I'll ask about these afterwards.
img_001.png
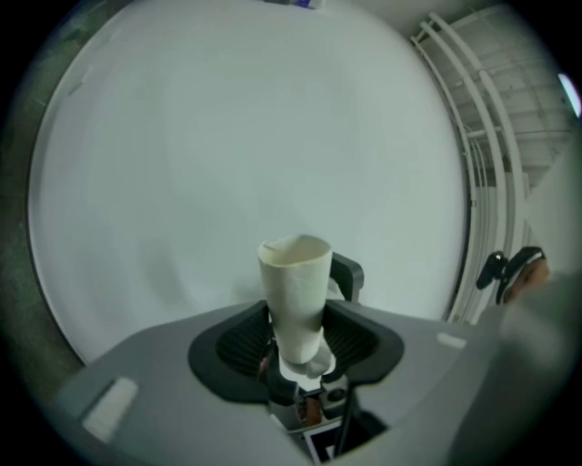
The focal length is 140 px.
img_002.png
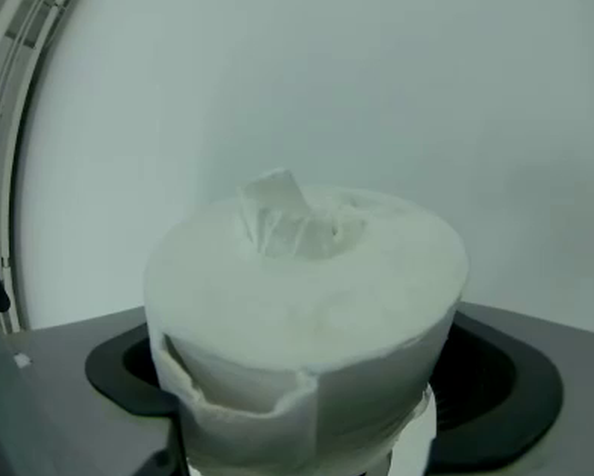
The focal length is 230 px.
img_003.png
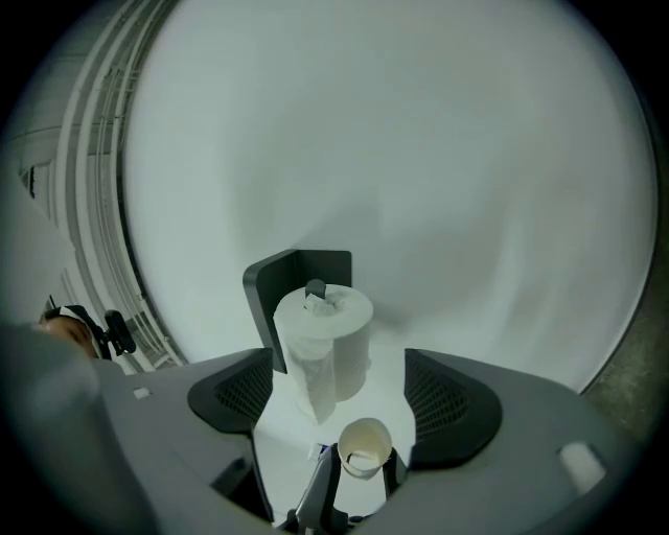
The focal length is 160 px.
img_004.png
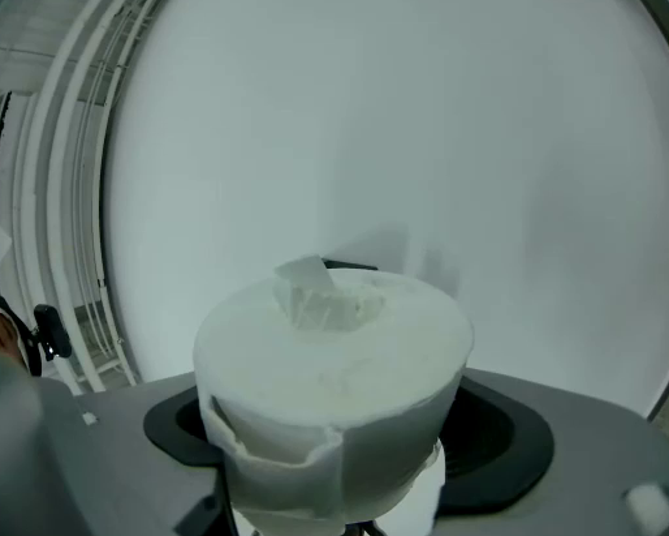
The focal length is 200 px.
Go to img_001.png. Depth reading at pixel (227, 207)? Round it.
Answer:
20 cm.
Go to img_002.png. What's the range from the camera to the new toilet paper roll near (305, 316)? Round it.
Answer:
6 cm.
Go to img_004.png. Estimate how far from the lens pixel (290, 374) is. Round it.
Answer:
5 cm.
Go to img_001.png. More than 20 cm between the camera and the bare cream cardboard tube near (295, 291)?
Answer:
No.
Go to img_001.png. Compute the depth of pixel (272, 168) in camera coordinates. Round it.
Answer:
22 cm.
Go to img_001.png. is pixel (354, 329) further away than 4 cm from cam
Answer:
Yes.
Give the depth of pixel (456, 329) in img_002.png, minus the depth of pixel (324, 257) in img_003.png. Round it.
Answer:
-13 cm.
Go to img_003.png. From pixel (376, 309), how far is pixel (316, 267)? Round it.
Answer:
11 cm.
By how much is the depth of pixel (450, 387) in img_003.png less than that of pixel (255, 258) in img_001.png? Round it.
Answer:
18 cm.
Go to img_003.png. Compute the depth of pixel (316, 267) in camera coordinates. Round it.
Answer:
21 cm.
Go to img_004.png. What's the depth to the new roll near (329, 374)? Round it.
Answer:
5 cm.
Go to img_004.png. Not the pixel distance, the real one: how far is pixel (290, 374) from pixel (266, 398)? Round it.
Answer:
1 cm.
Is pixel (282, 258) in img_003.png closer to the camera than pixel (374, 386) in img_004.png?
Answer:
No.
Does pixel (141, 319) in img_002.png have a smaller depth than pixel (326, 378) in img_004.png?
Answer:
No.
